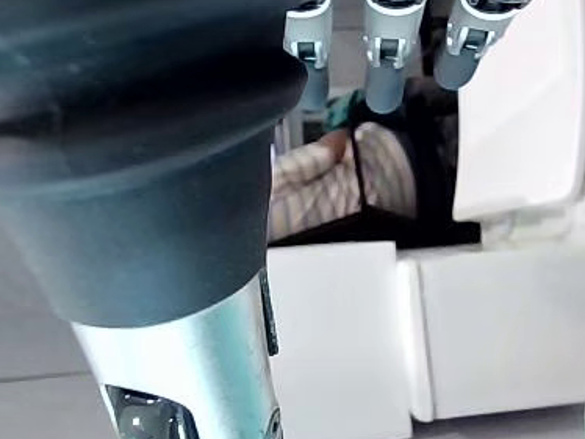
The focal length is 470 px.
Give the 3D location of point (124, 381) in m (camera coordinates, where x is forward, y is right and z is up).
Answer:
(0.076, -0.026, -0.025)

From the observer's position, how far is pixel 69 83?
4.5cm

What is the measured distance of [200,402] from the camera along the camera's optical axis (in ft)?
0.255

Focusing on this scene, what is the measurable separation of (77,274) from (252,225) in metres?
0.023

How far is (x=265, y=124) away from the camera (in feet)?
0.181

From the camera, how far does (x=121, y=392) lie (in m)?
0.078

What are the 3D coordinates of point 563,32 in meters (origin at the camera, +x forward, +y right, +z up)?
(0.470, 0.282, 0.195)

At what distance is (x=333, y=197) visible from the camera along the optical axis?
3.548 feet

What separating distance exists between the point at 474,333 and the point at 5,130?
1.536ft

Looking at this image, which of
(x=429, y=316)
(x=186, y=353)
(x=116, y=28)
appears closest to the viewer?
(x=116, y=28)

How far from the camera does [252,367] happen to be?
0.080 m

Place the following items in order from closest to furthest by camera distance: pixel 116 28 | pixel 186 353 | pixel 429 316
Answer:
pixel 116 28
pixel 186 353
pixel 429 316

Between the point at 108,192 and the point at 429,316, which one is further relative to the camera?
the point at 429,316

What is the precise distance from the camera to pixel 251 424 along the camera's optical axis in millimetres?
88

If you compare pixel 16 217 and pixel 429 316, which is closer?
pixel 16 217

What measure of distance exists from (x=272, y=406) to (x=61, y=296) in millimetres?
49

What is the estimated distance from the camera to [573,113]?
0.464 meters

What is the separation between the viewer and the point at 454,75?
0.581ft

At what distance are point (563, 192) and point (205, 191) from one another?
50.1cm

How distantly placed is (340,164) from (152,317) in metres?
1.071

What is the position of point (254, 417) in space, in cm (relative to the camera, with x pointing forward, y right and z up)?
(8.8, -0.7, -3.6)

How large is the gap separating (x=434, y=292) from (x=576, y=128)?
0.728 ft

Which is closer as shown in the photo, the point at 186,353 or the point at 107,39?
the point at 107,39
